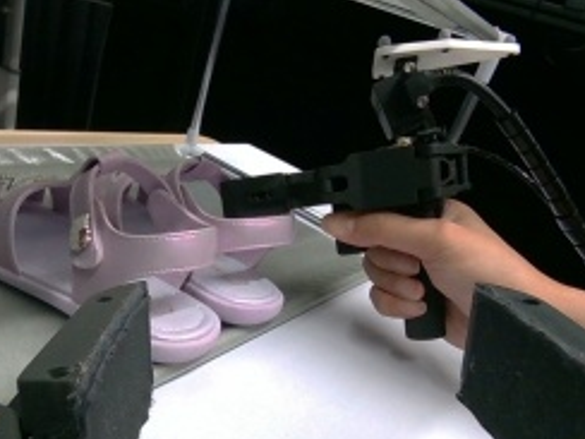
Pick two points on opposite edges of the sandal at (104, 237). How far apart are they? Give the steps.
Physical size ≈ 8.3 cm
Edges: (65, 314), (141, 167)
Size in the image = sqrt((141 - 65)^2 + (314 - 167)^2) = 165 px
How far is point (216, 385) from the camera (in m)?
0.251
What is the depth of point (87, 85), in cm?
185.9
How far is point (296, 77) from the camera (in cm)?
136.8
